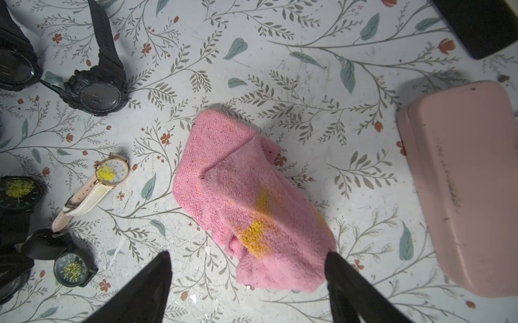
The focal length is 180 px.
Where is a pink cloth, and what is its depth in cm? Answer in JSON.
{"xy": [246, 201], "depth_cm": 14.8}
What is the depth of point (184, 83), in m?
0.23
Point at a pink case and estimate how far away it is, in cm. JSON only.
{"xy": [462, 190], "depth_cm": 15.2}
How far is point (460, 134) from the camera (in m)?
0.15
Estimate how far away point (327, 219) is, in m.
0.19
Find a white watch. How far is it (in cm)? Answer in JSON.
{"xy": [112, 170], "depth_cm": 21.2}
